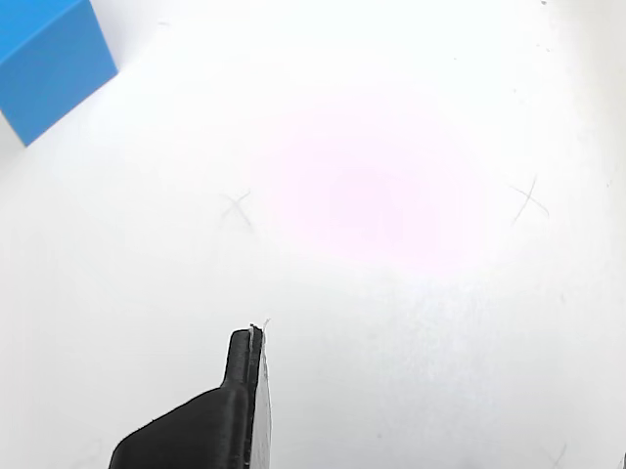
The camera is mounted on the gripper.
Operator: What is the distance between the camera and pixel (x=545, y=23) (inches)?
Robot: Approx. 10 inches.
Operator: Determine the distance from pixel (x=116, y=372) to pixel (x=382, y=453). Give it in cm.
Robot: Approx. 8 centimetres.
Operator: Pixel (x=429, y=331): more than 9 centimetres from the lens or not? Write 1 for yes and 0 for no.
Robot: 1
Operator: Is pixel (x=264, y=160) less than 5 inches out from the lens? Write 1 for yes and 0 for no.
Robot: 0
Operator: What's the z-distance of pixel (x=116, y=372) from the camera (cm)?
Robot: Approx. 20 centimetres.
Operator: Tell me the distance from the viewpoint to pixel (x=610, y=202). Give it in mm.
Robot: Approx. 223 millimetres.
